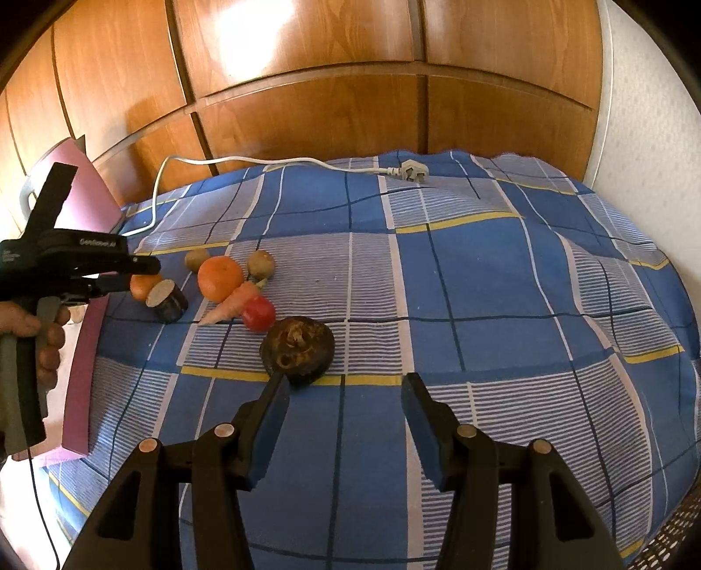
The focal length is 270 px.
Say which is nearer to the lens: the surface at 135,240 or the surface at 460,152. the surface at 135,240
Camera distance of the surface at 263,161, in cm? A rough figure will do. 37 centimeters
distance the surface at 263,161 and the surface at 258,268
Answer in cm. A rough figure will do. 25 centimeters
